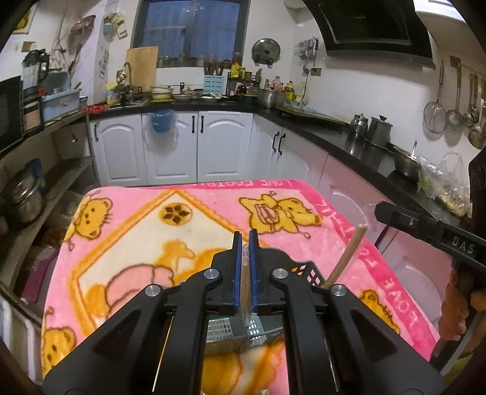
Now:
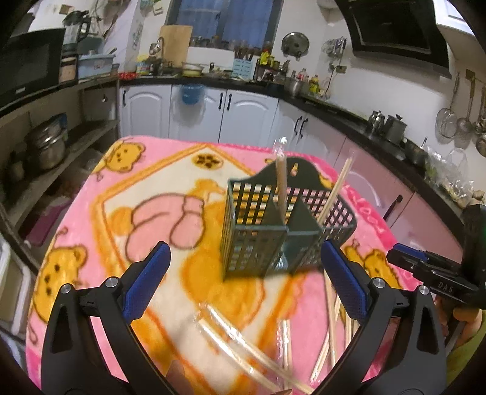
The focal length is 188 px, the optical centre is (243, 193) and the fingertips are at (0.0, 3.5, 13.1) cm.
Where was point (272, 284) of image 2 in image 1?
[249, 358]
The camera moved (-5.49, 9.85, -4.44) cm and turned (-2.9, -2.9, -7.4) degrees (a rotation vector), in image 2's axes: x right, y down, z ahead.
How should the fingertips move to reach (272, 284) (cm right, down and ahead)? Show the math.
Match in image 1: (249, 358)
Lens distortion: too large to triangulate
Depth by eye ≈ 25.3 cm
Right of the camera ≈ 4.4 cm
Down from the camera ≈ 13.6 cm
Offset = (right, down, depth) − fingertips = (4.4, 13.6, 25.3) − (0.0, 3.5, 13.1) = (4.4, 10.1, 12.2) cm
Between the fingers? no
